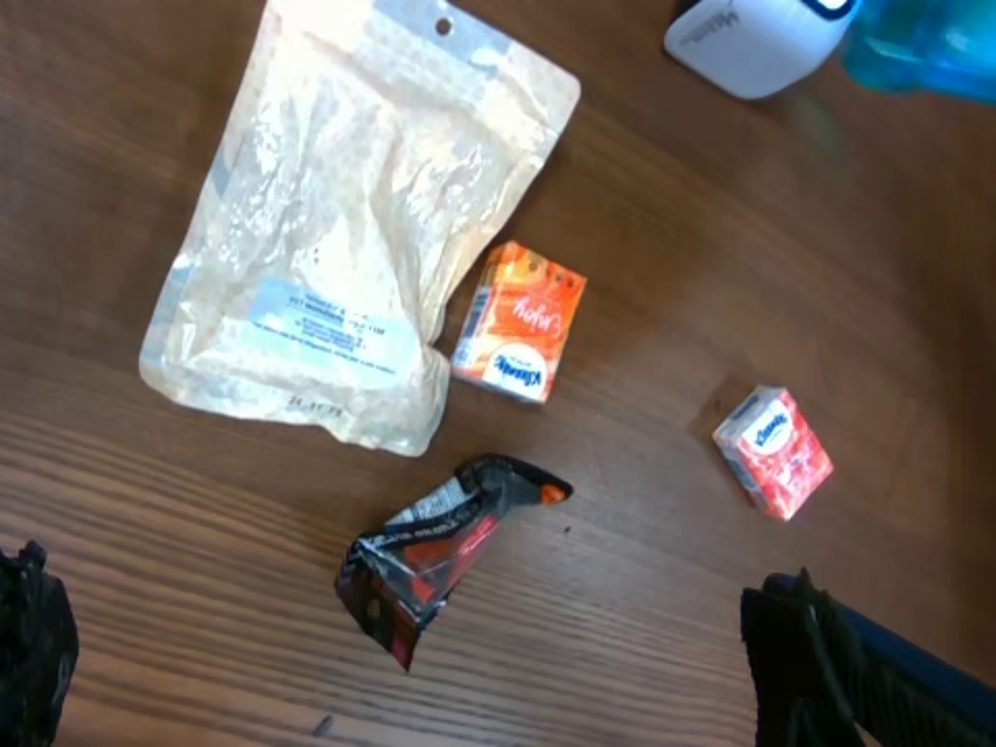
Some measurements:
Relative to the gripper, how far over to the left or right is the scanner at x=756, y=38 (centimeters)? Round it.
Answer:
right 19 cm
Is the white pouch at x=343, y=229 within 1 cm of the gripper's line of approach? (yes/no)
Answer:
no
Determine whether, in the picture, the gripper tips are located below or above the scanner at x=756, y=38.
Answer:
below
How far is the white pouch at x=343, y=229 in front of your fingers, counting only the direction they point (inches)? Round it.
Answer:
9 in
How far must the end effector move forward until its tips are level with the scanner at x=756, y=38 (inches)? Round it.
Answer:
14 in
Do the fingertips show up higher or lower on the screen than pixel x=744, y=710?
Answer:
higher
